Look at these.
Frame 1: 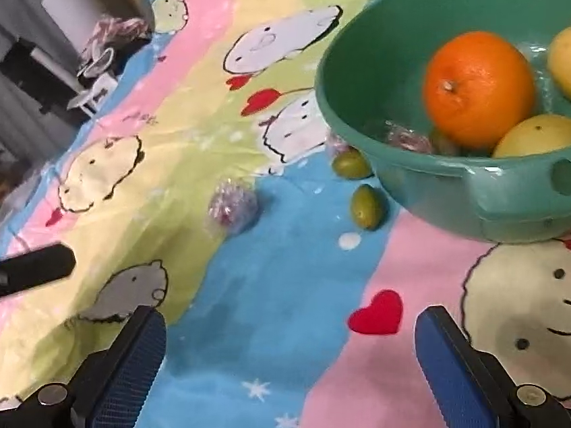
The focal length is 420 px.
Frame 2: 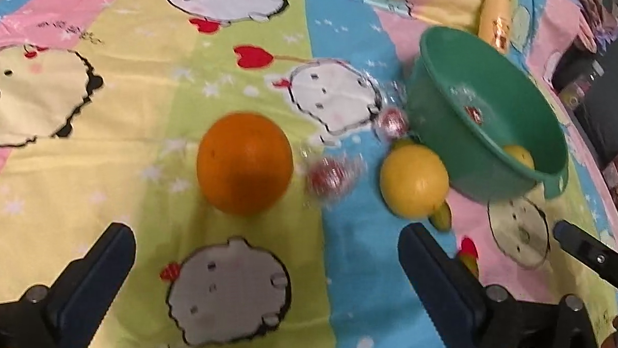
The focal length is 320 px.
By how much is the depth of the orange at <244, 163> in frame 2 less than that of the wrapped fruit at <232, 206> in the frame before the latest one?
10 centimeters
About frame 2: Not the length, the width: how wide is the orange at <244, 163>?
approximately 6 centimeters
